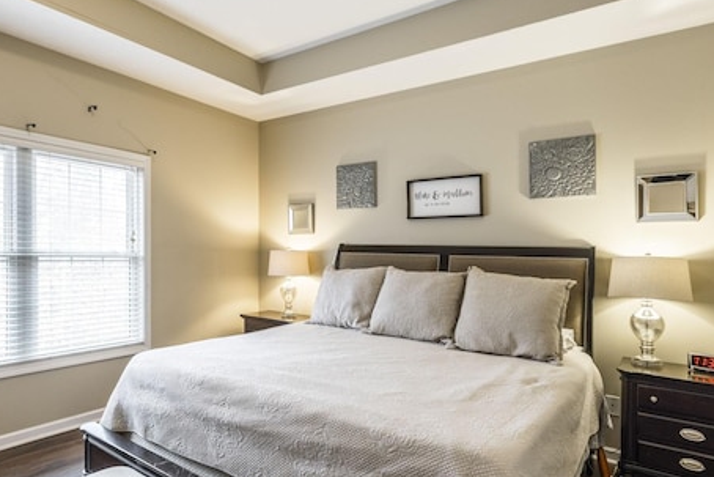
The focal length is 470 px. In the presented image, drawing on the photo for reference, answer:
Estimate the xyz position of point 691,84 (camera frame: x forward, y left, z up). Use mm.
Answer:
(3061, -1920, 881)

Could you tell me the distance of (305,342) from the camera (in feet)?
9.43

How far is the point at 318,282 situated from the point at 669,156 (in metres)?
2.77

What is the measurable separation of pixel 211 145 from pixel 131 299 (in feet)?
5.29

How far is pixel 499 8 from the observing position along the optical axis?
3072 mm

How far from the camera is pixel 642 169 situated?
3151mm

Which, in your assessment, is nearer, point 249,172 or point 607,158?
point 607,158

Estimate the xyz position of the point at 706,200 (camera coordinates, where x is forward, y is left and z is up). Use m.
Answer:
(2.98, -1.99, 0.20)

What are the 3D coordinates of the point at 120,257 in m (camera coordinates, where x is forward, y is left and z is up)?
(3.56, 1.89, -0.15)

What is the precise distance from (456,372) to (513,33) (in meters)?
2.09

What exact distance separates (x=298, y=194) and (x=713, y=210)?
122 inches

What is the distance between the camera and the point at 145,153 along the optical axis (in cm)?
374

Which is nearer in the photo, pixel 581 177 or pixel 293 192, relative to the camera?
pixel 581 177

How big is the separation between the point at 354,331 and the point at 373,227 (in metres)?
1.16

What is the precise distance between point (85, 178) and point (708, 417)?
4.09m

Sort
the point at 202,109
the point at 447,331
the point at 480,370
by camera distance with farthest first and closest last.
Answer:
the point at 202,109
the point at 447,331
the point at 480,370

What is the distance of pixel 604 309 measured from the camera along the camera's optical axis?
3.21 metres

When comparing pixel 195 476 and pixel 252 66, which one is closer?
pixel 195 476

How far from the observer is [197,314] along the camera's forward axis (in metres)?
4.14

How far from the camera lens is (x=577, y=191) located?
332cm

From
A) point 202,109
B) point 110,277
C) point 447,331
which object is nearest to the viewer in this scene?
point 447,331

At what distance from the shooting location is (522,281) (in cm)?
290

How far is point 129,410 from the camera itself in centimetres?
216
